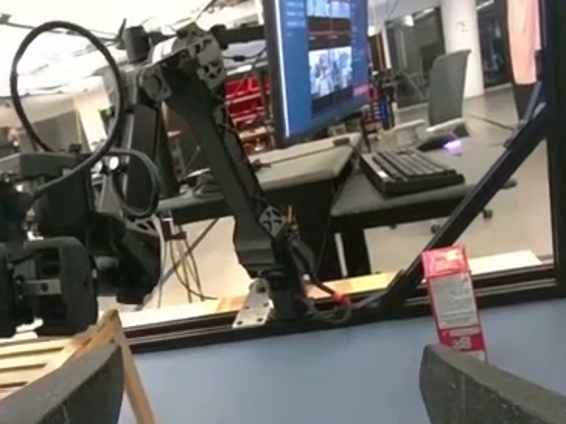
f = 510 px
Measured sideways from the fingers, the position of the red box at 447,264 is 209 mm to the right.
Ignoring sideways offset, the red box at 447,264 is ahead of the fingertips along the gripper's axis by 385 mm.
